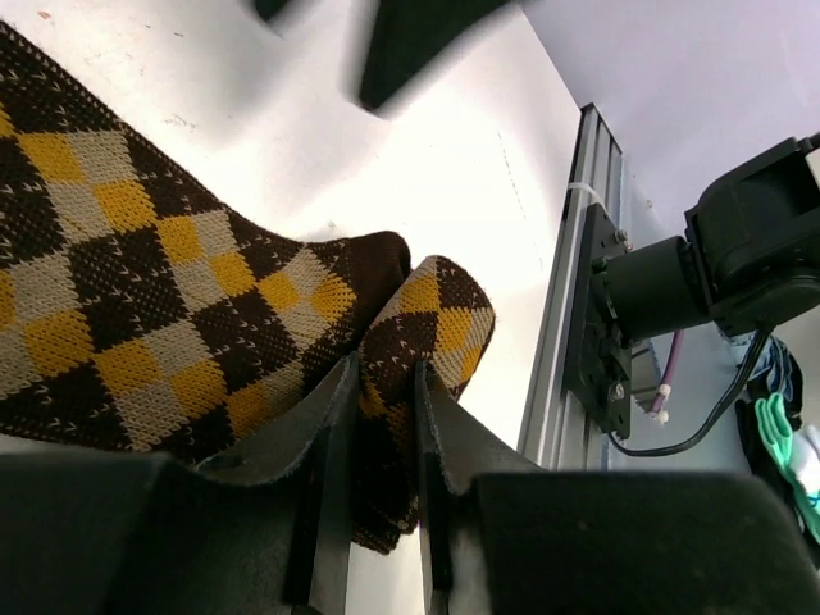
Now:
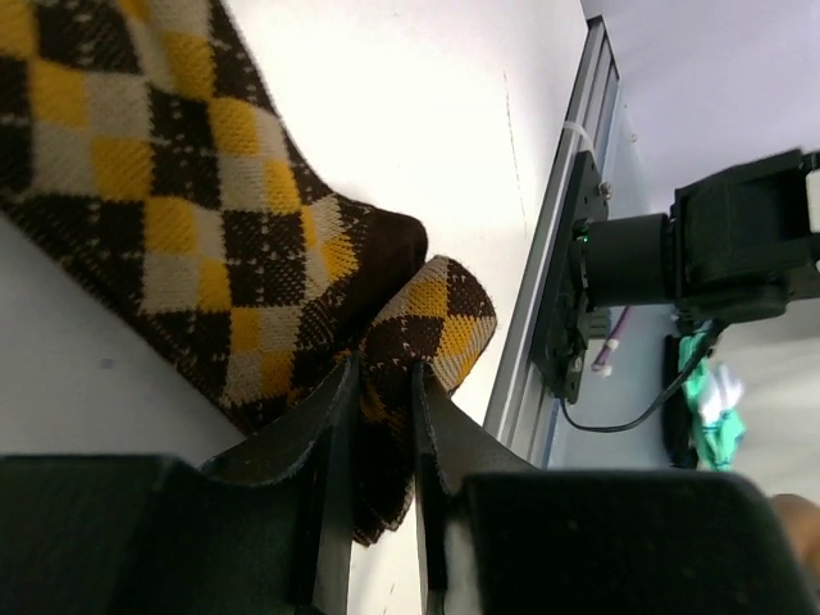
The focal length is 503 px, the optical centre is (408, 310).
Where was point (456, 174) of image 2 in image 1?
[458, 208]
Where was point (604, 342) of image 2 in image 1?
[655, 391]
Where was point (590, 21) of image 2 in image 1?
[582, 109]
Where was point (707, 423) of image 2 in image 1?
[811, 492]
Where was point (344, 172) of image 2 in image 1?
[342, 188]
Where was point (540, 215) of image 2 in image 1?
[556, 260]
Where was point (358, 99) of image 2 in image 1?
[353, 135]
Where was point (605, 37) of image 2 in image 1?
[600, 120]
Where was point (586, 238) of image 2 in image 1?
[606, 272]
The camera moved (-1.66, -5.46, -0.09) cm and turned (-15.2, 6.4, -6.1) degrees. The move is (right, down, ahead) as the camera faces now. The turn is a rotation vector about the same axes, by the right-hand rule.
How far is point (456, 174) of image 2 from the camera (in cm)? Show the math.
In image 1: (458, 208)
Lens distortion: small
Corrected for the turn = (458, 208) rotated by (15.2, -6.4, 6.1) degrees = (423, 62)
Disparity in y = 62 - 174 = -112 px
Pixels from centre = 62 - 310 = -248 px
Depth = (focal length * move down - pixels from centre * move ahead) / disparity = (503 * (-5.46) - (-248) * (-0.09)) / (-112) = (-2746.38 - 22.32) / (-112) = -2768.7 / (-112) = 24.7 cm
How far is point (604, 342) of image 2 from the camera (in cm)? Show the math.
In image 1: (655, 391)
Lens distortion: small
Corrected for the turn = (655, 391) rotated by (15.2, -6.4, 6.1) degrees = (583, 278)
Disparity in y = 278 - 342 = -64 px
Pixels from centre = 278 - 310 = -32 px
Depth = (focal length * move down - pixels from centre * move ahead) / disparity = (503 * (-5.46) - (-32) * (-0.09)) / (-64) = (-2746.38 - 2.88) / (-64) = -2749.26 / (-64) = 43.0 cm
